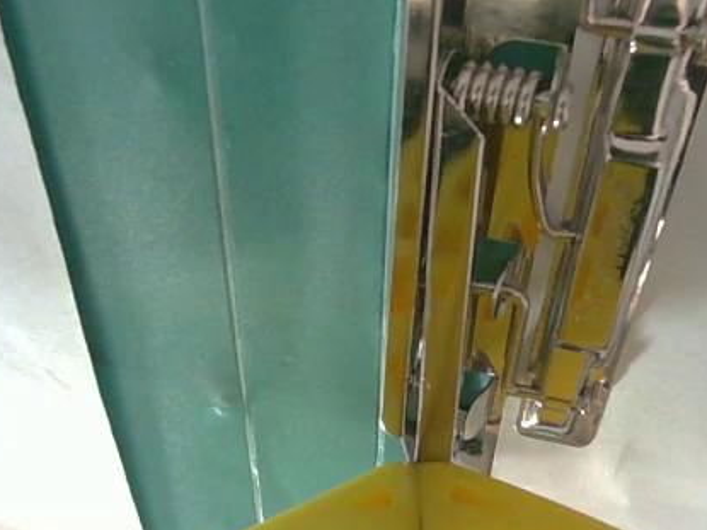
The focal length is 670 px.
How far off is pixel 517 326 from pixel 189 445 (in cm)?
5.6

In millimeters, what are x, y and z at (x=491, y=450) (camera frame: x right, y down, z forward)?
(20, 27, 96)

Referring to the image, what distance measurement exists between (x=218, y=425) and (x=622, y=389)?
0.059 metres

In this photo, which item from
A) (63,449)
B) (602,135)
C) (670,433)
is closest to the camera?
(602,135)

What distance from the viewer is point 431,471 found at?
88 millimetres

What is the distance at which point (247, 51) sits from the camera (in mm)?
69

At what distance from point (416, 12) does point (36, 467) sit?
9.8 centimetres

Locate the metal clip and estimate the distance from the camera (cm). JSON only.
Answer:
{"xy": [583, 227], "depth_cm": 7.2}

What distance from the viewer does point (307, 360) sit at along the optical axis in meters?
0.092

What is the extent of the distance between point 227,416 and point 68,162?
0.141 ft

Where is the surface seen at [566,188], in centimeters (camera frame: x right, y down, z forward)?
(2.3, -0.8, 7.1)

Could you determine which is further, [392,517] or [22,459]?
[22,459]

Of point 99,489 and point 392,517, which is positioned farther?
point 99,489

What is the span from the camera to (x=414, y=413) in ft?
0.285

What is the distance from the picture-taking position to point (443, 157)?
68 mm

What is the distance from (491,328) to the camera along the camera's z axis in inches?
3.20

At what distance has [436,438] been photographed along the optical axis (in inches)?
3.38

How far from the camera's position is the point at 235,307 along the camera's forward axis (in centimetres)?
8.9
